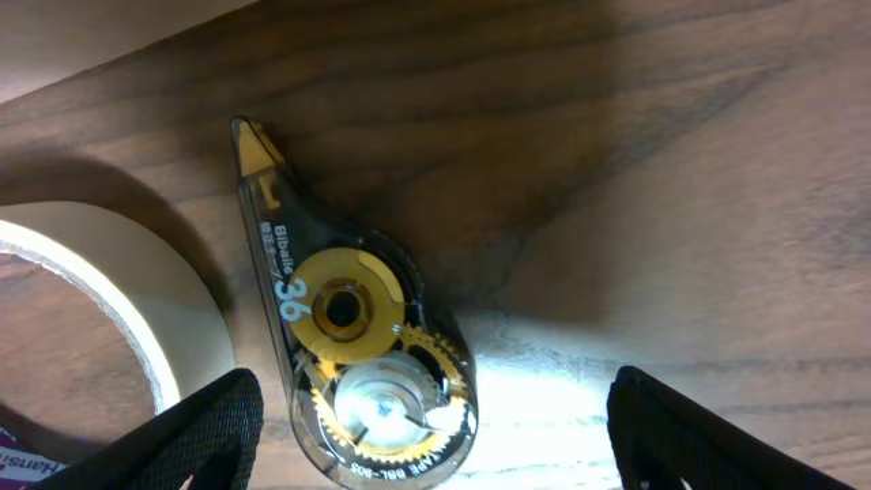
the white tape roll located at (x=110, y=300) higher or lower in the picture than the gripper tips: higher
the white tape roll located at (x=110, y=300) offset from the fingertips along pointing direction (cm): 0.8
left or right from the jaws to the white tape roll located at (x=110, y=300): left
